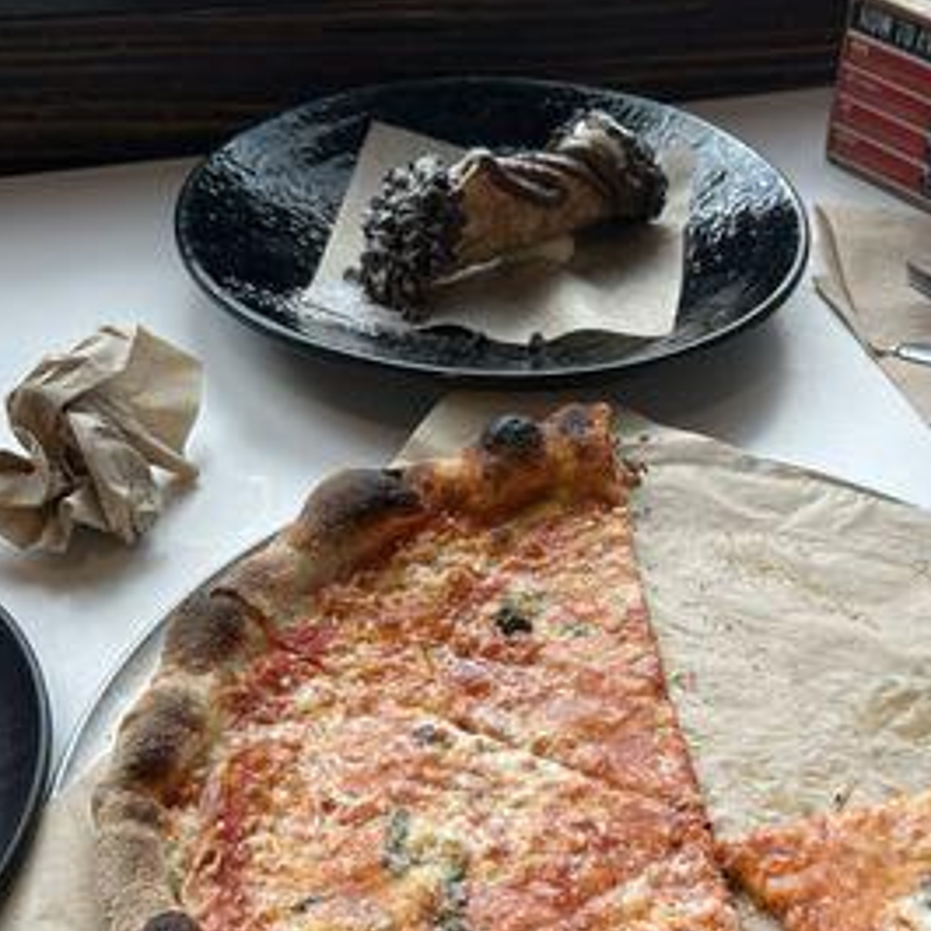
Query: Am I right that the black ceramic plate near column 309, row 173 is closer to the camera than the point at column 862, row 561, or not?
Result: nope
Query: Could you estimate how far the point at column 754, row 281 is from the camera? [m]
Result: 0.952 metres
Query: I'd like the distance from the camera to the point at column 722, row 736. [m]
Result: 0.809 metres
